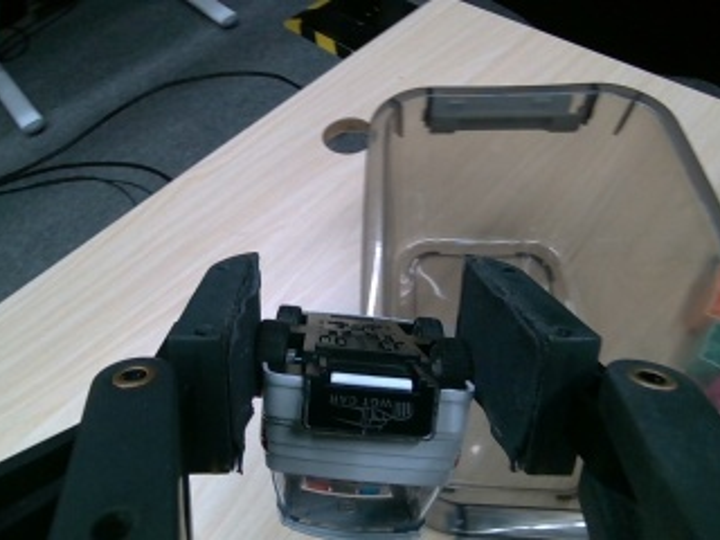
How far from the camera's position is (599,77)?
0.494 meters

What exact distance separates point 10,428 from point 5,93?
1623mm

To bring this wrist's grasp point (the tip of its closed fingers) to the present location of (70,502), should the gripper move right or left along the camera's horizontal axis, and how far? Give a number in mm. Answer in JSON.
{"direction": "left", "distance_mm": 29}

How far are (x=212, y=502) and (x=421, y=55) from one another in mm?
466

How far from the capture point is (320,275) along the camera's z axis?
378mm

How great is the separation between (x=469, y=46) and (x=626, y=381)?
1.739 feet

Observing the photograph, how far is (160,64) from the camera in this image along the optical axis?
1.604 metres

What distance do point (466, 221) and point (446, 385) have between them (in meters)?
0.302

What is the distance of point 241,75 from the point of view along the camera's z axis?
1.550 metres

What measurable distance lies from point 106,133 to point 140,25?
586mm

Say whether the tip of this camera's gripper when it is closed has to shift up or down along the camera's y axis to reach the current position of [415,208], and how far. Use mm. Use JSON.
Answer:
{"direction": "up", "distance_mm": 53}

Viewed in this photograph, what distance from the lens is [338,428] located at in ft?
0.283

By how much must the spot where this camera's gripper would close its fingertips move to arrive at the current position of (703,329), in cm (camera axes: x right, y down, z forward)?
(16.1, 2.1, 12.9)

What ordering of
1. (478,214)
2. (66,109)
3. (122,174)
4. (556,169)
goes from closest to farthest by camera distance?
(556,169), (478,214), (122,174), (66,109)

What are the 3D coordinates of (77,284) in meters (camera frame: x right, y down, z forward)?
(-0.231, 0.012, 0.380)

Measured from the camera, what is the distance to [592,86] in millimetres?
290

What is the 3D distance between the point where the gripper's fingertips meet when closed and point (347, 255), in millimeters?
275

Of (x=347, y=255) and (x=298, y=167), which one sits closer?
(x=347, y=255)

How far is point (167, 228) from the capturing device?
40.9 cm

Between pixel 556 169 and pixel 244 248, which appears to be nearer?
pixel 556 169

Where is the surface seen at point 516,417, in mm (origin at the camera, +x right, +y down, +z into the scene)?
(26, 24, 83)

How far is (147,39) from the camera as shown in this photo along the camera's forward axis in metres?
1.686

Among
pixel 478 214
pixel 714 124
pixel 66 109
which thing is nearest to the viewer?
pixel 478 214

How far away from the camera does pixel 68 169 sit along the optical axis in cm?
134.3

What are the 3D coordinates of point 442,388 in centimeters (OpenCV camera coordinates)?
(1.4, 2.1, 8.7)

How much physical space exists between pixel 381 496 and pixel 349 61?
0.507 metres

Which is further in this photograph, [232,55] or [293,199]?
[232,55]
